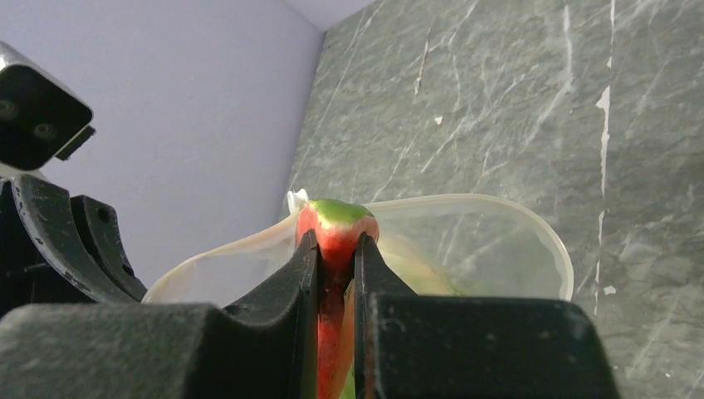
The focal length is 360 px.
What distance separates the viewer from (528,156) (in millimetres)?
350

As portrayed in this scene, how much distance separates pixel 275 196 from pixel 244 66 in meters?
0.241

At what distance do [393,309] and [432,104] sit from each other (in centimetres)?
45.7

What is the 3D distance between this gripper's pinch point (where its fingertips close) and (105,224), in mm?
115

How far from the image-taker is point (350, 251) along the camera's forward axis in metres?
0.122

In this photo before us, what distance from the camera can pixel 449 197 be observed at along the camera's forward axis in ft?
1.291

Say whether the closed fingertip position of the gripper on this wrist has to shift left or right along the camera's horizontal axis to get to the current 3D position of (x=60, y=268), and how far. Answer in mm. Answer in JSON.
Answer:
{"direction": "left", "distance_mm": 100}

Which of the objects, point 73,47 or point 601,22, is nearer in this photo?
point 601,22

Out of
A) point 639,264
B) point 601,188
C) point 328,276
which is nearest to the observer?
point 328,276

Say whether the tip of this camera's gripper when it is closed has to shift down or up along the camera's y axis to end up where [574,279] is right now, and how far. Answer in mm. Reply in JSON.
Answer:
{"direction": "down", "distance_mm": 48}

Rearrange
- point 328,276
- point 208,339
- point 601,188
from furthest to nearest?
point 601,188 > point 328,276 > point 208,339

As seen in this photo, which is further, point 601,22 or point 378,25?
point 378,25

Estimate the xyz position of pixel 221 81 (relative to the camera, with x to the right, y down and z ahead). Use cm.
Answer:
(-23.7, -20.1, 61.9)

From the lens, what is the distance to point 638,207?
0.901ft

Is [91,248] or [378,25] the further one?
[378,25]

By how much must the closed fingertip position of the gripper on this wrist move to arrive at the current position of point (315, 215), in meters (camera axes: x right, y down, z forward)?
(-0.009, -0.012, -0.022)

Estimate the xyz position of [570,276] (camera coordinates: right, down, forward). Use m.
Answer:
(0.169, 0.062, 0.285)

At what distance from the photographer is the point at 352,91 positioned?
0.605 m

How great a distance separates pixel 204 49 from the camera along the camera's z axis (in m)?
0.601

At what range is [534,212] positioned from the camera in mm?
330

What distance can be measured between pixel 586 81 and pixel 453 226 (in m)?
0.183

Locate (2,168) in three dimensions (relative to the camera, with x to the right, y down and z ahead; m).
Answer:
(-0.155, -0.013, 0.156)

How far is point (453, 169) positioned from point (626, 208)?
0.558 feet

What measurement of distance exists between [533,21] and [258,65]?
47.1 cm

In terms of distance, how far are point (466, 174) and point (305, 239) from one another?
30.0 cm

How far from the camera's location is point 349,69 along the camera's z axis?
63.3cm

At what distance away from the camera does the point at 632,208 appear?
0.908ft
